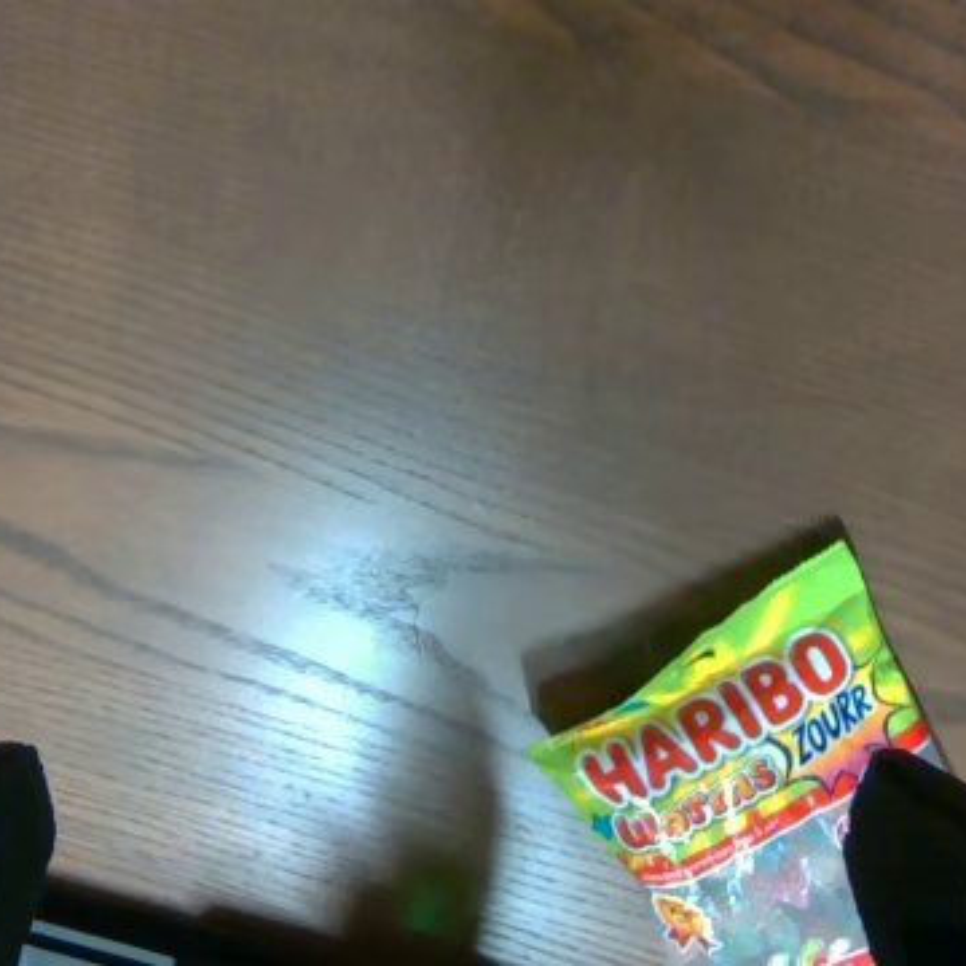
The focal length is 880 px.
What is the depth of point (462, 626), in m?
0.35
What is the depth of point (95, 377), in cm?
33.7
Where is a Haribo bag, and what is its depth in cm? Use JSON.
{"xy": [707, 776], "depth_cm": 32.4}
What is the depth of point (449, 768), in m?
0.36
